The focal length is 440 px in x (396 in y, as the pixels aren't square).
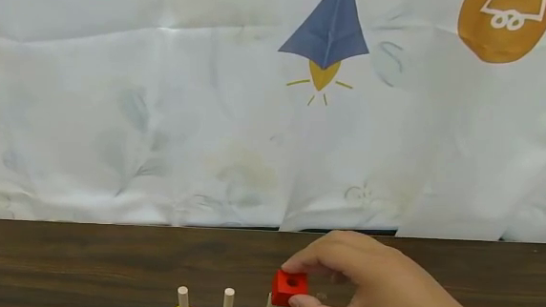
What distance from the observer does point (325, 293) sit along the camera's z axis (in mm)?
395

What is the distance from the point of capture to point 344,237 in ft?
1.18

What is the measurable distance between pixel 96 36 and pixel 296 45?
0.21 m

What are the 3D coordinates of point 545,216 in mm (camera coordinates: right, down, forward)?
(387, 105, 690)

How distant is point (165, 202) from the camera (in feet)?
2.09

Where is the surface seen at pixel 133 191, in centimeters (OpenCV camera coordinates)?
(-20.2, 5.9, 62.2)

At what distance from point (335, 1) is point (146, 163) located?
0.32 meters

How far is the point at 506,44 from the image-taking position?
0.48 m

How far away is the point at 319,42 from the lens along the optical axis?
1.584 feet

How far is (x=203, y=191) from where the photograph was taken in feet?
2.10

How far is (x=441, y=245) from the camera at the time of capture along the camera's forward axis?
0.70 meters

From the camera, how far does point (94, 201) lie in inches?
24.38

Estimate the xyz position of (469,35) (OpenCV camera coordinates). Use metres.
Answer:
(0.190, -0.125, 0.500)

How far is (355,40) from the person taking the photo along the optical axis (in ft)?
1.67

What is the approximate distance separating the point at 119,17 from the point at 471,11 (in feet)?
1.13
